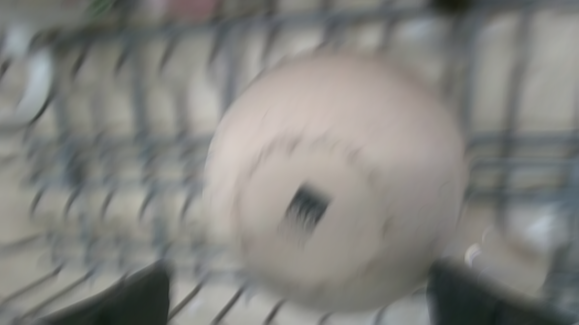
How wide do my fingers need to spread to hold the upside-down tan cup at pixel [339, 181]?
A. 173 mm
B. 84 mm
B.
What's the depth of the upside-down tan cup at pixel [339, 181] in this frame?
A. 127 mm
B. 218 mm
A.
